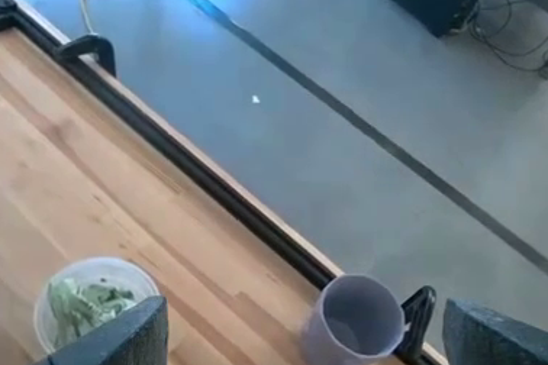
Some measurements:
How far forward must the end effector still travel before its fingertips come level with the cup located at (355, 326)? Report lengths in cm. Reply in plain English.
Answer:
The approach-axis offset between the TCP and the cup located at (355, 326) is 34.6cm.
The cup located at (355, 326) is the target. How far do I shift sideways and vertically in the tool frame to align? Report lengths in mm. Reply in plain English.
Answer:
To line the gripper up with the cup located at (355, 326) in its own frame, it should move 82mm right and 216mm down.
